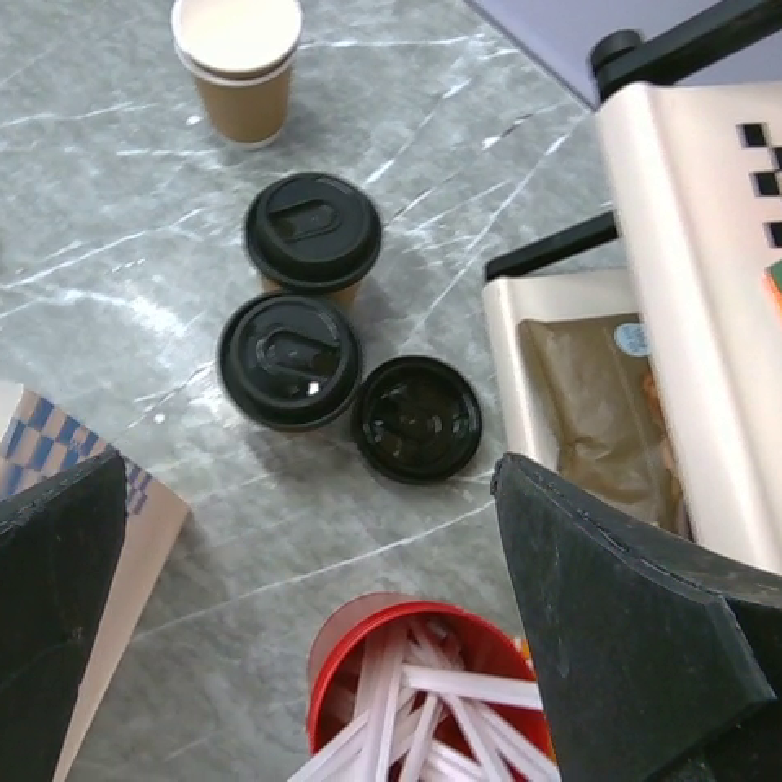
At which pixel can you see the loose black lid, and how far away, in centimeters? x=416, y=417, 45.3cm
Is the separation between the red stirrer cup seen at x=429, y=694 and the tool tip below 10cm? no
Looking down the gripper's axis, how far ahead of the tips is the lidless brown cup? 37.2cm
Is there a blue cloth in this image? no
